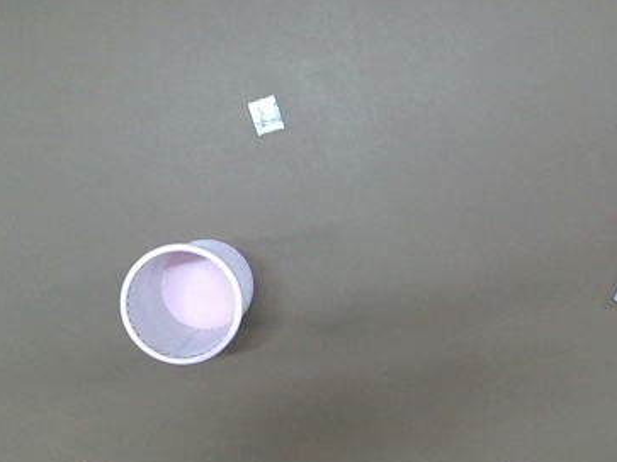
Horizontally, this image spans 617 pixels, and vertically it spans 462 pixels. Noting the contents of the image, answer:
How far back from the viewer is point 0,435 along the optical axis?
60.3 centimetres

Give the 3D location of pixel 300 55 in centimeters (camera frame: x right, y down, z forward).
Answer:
(-0.6, -14.9, 56.1)

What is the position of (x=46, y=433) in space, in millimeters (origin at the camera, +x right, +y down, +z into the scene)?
(-233, 182, 602)

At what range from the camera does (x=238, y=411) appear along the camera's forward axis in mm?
594

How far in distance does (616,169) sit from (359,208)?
0.228 m

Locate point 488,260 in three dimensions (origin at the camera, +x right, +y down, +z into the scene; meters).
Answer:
(0.159, 0.026, 0.572)

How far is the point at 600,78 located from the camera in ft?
1.815

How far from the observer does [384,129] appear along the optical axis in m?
0.565

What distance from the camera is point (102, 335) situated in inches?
23.28

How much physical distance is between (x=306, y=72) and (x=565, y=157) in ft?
0.773

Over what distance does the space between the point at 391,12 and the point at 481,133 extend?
0.420 ft

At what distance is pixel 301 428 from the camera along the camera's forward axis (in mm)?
593

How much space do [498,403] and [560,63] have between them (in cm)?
30.5

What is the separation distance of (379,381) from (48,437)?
0.301 m

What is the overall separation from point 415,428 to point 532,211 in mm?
222

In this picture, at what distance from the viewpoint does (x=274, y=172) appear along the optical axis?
572 millimetres

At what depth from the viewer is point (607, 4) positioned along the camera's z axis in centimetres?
54.7

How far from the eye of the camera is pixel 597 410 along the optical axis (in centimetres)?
58.2
